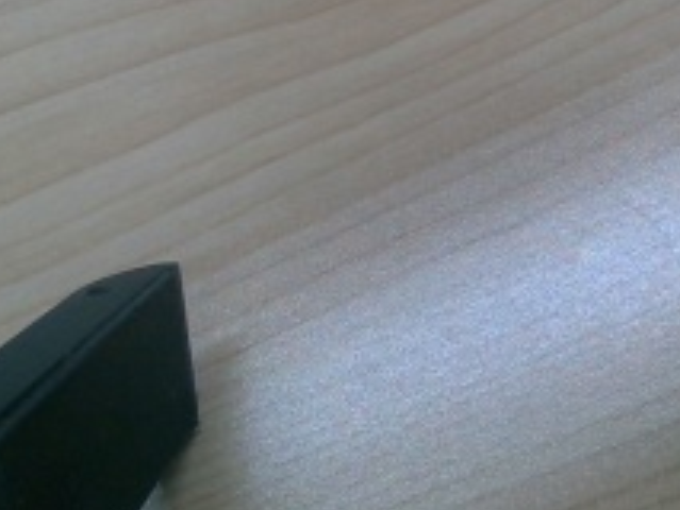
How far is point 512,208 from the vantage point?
0.111m

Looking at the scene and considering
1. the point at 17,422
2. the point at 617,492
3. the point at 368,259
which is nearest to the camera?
the point at 17,422

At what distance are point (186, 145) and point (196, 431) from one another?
50mm

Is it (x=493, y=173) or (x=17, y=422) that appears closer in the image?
(x=17, y=422)

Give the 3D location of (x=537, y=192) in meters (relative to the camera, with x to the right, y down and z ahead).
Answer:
(0.033, -0.010, 0.112)

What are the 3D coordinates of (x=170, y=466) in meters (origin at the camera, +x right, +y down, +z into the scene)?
(-0.023, 0.030, 0.102)

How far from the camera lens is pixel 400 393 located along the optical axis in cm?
10.1

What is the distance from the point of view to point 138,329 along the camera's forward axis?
80mm

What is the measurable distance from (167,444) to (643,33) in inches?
4.24

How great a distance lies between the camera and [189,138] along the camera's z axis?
12.6cm

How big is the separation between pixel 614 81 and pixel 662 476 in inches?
2.74

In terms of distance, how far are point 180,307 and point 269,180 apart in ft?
0.121

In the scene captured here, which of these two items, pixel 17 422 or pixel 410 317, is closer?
pixel 17 422

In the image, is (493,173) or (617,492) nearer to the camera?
(617,492)

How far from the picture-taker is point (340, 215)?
11.5cm

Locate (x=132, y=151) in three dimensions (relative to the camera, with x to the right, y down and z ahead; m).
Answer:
(-0.035, -0.018, 0.127)

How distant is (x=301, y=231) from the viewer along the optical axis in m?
0.115

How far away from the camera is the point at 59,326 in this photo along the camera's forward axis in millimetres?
75

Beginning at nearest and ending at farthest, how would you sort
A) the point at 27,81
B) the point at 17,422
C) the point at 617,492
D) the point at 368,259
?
the point at 17,422, the point at 617,492, the point at 368,259, the point at 27,81

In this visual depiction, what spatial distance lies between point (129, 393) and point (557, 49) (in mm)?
94

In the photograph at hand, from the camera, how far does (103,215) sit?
121mm

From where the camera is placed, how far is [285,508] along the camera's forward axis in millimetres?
97
